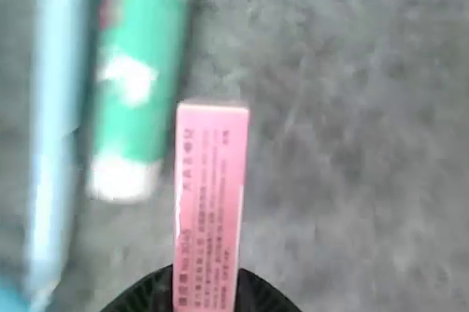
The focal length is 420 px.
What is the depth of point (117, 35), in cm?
11.9
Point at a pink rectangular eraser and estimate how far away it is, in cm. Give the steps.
Location: (208, 195)
Endpoints: (175, 219), (240, 223)
Size in the image = √((240 − 175)² + (223 − 219)²) = 65 px
Actual size ≈ 1.7 cm
Distance from the camera = focal length × actual size ÷ size in the image = 420 × 1.7 ÷ 65 = 11.0 cm
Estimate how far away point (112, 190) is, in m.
0.14
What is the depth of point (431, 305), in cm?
16.6
